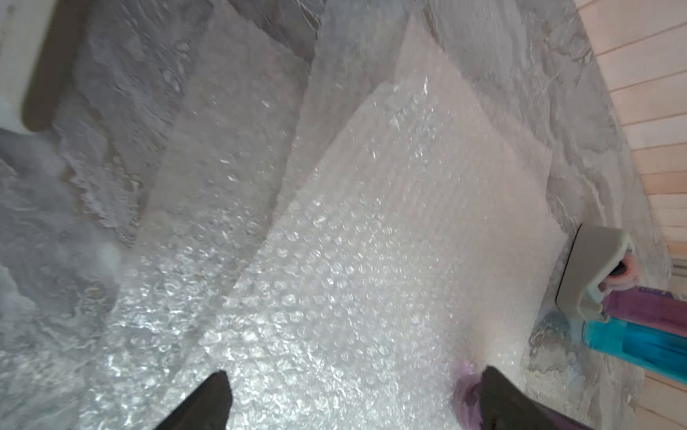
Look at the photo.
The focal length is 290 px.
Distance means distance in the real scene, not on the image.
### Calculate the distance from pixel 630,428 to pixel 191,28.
91.7 cm.

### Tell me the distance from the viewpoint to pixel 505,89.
28.7 cm.

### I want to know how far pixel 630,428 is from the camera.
55.8 cm.

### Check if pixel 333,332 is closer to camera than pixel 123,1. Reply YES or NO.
NO.

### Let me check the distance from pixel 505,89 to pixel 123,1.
30.5 cm.

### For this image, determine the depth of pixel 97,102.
13.8 cm.

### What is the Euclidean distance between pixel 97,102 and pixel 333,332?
17.9 cm.

